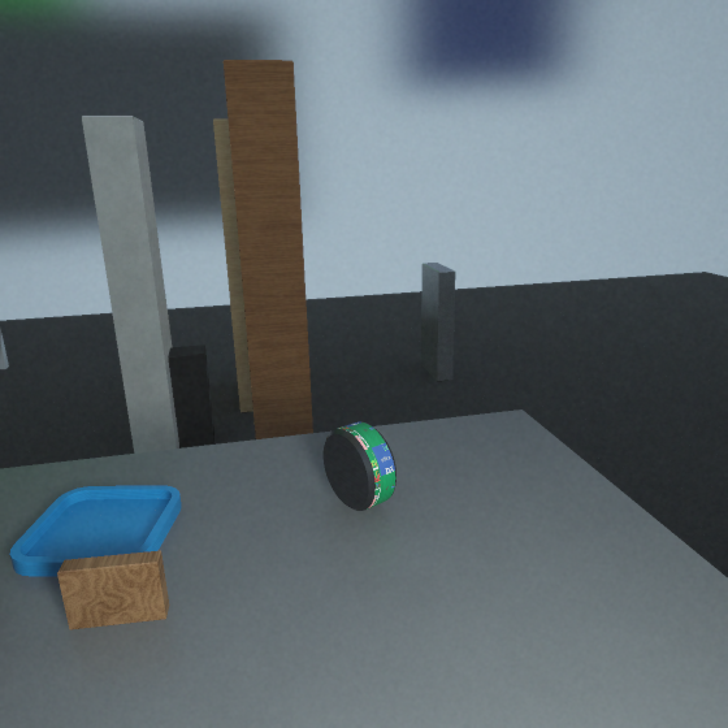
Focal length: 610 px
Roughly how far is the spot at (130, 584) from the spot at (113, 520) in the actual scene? Roughly 16.0 cm
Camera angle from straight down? Roughly 71 degrees
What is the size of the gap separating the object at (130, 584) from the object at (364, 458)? Roughly 19.4 cm
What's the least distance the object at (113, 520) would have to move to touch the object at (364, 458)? Roughly 15.0 cm
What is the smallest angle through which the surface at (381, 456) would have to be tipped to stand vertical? Roughly 34 degrees
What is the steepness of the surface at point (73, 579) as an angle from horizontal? Roughly 90 degrees
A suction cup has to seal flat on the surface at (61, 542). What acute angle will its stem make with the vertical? Roughly 0 degrees
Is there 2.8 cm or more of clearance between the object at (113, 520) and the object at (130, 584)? Yep
